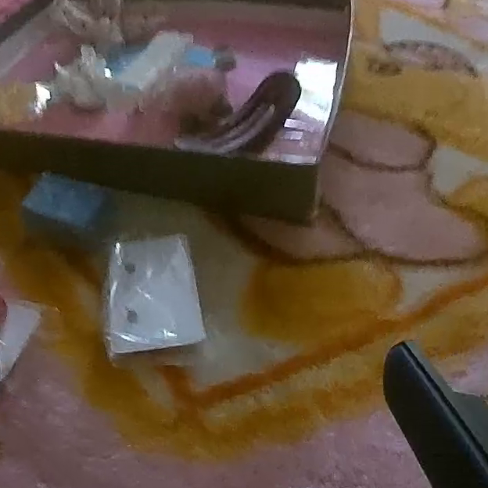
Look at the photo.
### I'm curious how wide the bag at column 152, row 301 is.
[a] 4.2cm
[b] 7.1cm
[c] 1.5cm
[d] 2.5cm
a

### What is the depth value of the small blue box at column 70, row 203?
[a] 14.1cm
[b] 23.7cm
b

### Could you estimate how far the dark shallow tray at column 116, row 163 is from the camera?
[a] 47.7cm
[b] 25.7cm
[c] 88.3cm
b

